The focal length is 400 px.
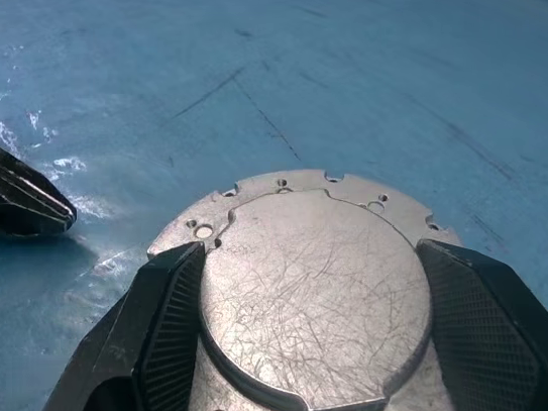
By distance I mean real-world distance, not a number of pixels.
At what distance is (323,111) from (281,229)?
12.9 centimetres

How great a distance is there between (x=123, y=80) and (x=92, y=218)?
103 mm

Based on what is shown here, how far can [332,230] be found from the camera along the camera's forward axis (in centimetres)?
10.8

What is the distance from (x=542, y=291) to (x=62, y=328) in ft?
0.587

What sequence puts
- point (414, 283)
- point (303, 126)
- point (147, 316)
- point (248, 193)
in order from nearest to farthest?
point (147, 316), point (414, 283), point (248, 193), point (303, 126)

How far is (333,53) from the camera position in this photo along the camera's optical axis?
0.869ft

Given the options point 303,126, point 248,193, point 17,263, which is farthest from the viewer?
point 303,126

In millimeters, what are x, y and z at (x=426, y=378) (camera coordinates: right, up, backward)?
(33, -38, -86)

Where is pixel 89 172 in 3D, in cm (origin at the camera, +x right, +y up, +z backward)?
(-8.5, 1.5, -17.9)

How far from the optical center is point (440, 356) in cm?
8.9

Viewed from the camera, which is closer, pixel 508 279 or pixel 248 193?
pixel 508 279

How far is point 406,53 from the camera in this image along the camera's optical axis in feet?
0.894

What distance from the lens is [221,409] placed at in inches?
3.12

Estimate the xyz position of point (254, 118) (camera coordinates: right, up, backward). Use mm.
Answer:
(-11, 46, -213)

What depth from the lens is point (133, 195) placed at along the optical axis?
0.564 feet

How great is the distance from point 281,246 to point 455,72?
0.218m

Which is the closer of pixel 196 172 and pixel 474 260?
pixel 474 260

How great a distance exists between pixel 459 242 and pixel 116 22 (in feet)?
0.878

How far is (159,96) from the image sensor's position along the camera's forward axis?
22.0 centimetres

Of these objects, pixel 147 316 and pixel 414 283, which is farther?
pixel 414 283

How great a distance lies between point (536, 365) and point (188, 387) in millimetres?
63

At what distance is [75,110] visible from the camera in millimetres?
208

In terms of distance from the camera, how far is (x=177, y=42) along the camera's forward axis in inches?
10.26
